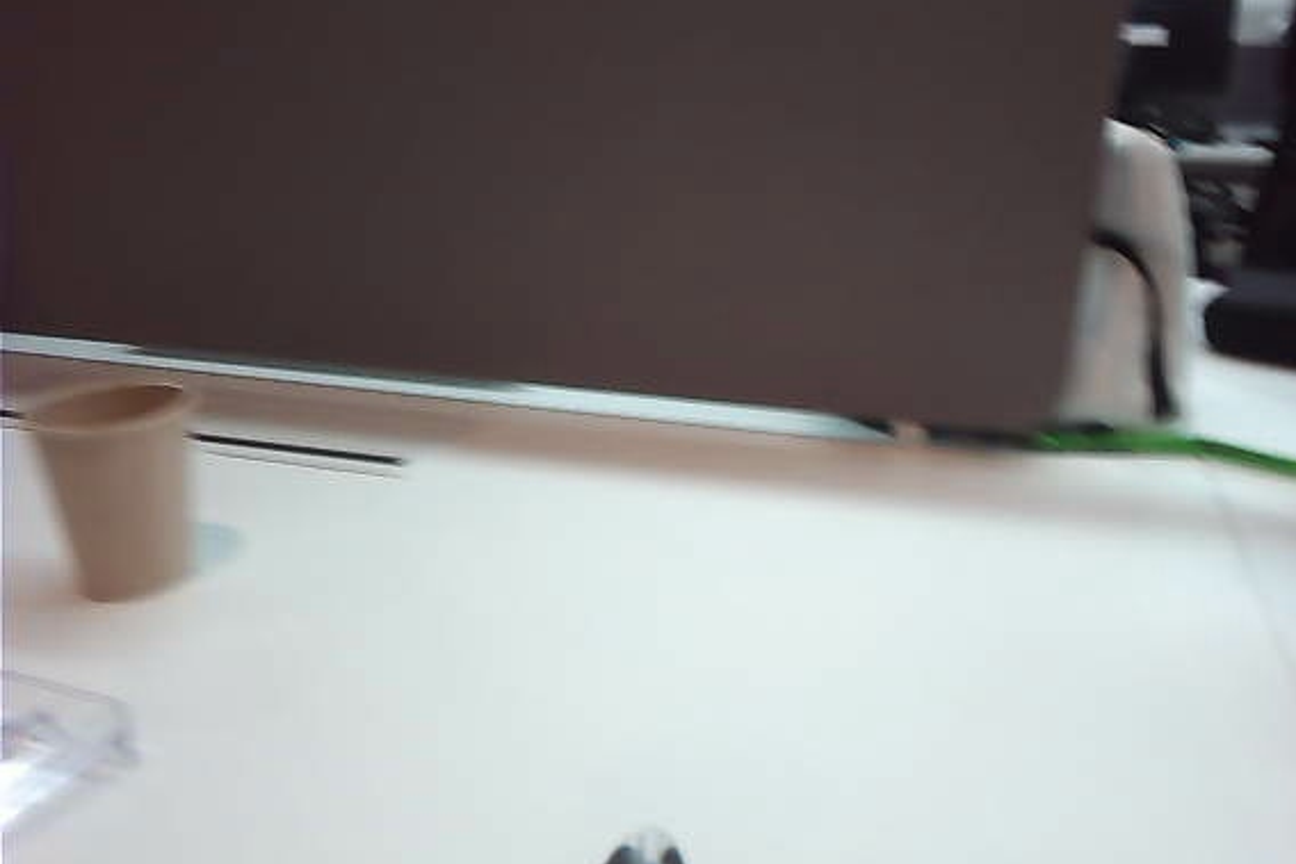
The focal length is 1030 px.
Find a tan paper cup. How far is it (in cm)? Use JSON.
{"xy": [115, 438], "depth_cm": 48.1}
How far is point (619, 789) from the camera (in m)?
0.384
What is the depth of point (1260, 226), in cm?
285.5
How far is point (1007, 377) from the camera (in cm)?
69.0
